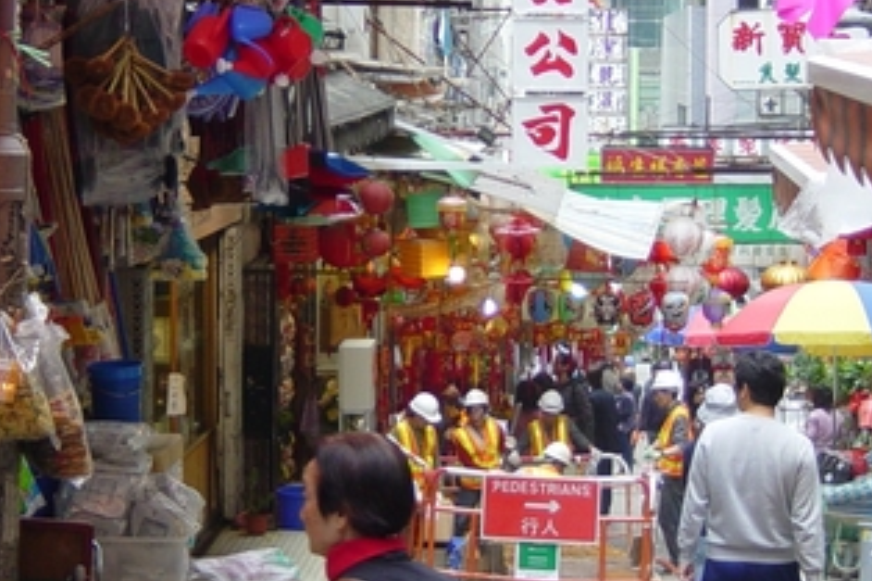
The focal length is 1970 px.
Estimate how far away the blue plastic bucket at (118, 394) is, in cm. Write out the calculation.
Edges: (116, 358), (116, 421)
True size: about 32.8 cm
Apparent size = 421 - 358 = 63 px
Distance = focal length * true size / apparent size = 1970 * 32.8 / 63 = 1025.7 cm
